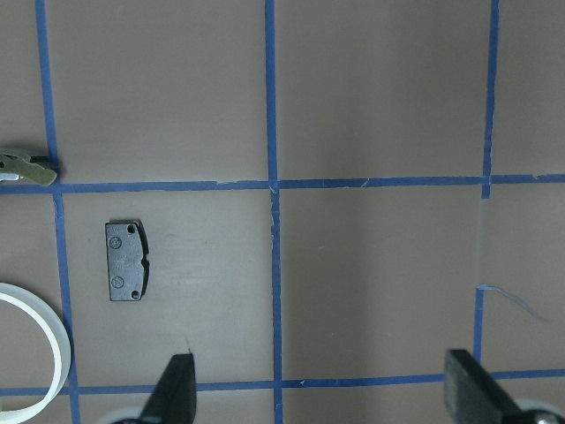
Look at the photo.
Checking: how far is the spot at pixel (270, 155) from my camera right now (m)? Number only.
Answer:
0.455
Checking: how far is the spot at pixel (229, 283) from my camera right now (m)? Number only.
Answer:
0.473
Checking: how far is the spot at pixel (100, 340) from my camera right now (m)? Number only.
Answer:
0.476
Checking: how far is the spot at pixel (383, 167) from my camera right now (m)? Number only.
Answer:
0.461
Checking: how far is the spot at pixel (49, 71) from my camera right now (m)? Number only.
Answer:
0.435
